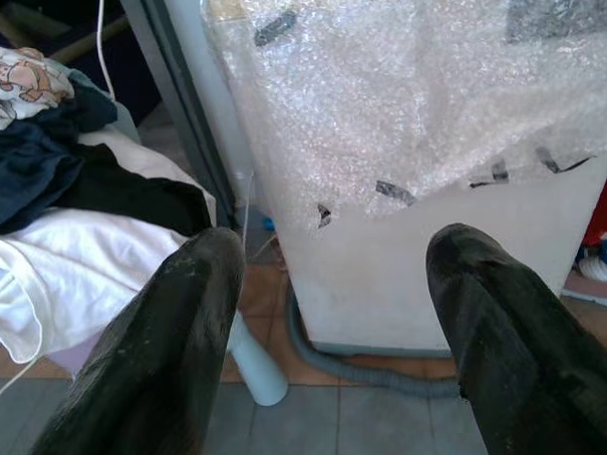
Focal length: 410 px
measured depth of the spot at pixel [523, 119] - 46.4 cm
camera-to-spot at pixel [419, 122] distance - 48.3 cm
farthest of the spot at pixel [22, 196] and the spot at pixel [507, 307] - the spot at pixel [22, 196]
the spot at pixel [467, 48] z distance from camera - 43.4 cm
d(the spot at pixel [523, 119], the spot at pixel [348, 292]) - 46.3 cm
nearer the camera, the spot at pixel [259, 129] or the spot at pixel [348, 292] - the spot at pixel [259, 129]
